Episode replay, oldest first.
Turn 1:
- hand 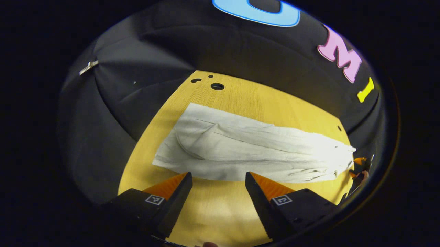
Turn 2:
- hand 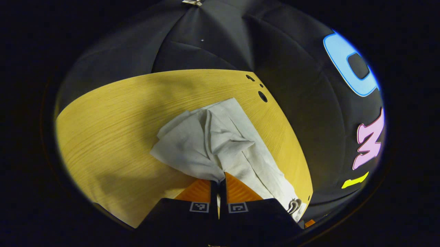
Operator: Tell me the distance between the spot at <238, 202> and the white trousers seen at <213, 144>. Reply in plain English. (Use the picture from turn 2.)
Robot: It comes to 9 cm.
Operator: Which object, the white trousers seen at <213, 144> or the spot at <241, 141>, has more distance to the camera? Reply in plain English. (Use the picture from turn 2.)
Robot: I'd go with the spot at <241, 141>.
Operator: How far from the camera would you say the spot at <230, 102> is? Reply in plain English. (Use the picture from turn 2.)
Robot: It's about 22 cm away.
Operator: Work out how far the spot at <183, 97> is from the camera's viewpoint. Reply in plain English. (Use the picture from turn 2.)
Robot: Looks like 17 cm.
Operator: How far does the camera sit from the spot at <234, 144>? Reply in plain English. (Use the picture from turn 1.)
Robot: Somewhere near 24 cm.
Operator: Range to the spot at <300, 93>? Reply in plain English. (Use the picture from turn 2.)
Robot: Around 32 cm.
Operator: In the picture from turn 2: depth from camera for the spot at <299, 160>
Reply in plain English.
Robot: 35 cm.
